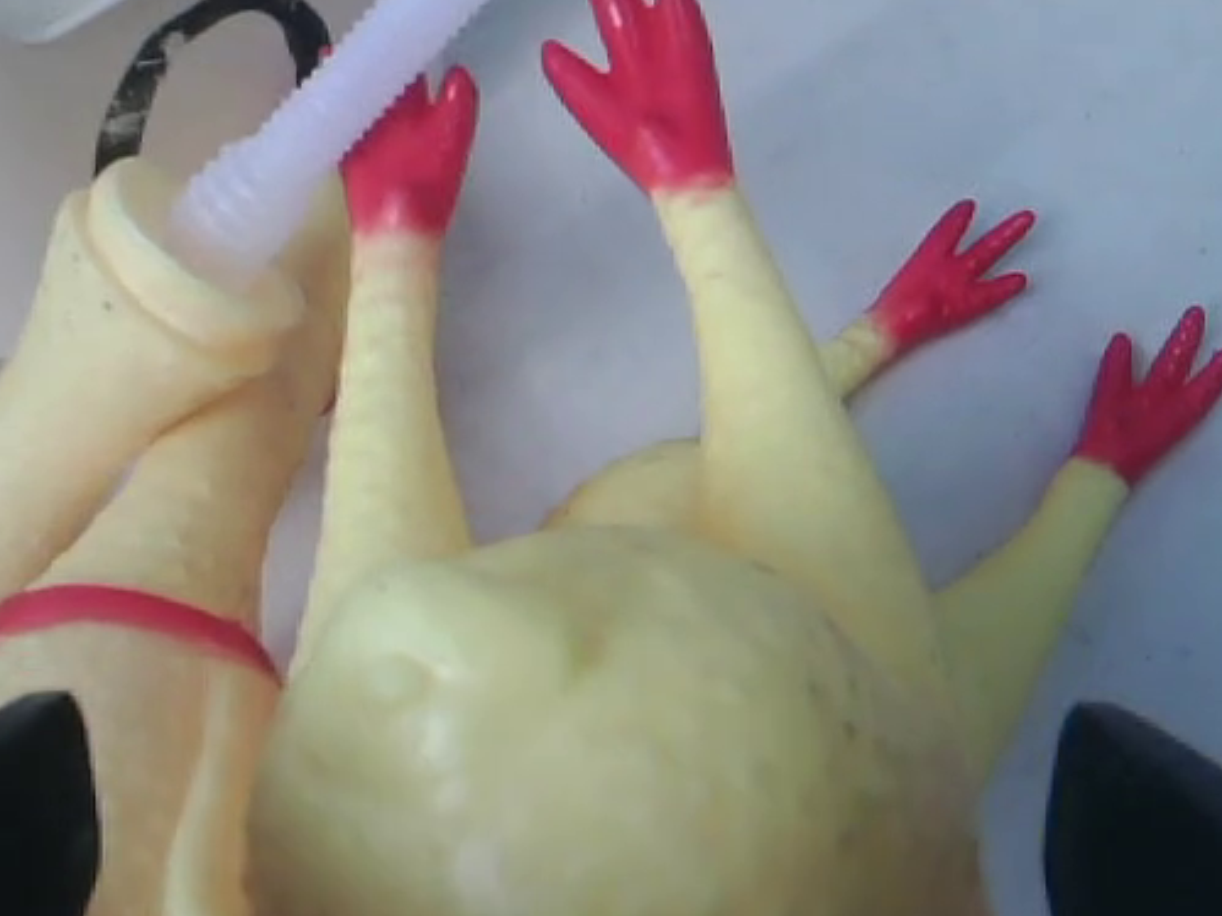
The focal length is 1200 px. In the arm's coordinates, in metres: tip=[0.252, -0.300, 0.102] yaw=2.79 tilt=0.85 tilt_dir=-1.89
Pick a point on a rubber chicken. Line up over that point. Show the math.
Rubber chicken: at (613, 819)
Spot straight below the gripper: (582, 779)
Gap right in the picture ~ 0.003 m
Gap up in the picture ~ -0.008 m
Picture right, in the arm's axes = (cos(yaw), sin(yaw)) = (cos(2.79), sin(2.79)) = (-0.939, 0.344)
Picture up, in the arm's axes = (-sin(yaw), cos(yaw)) = (-0.344, -0.939)
Move = gap right * picture right + gap up * picture up = 0.003 * (-0.939, 0.344) + (-0.008) * (-0.344, -0.939) = (0.000, 0.009) m
Target = tip + move = (0.252, -0.300) + (0.000, 0.009) = (0.252, -0.291) m
Length of the move = sqrt(0.000**2 + 0.009**2) = 0.009 m
Already lined up (within 0.02 m)? 0.009 < 0.02, so yes
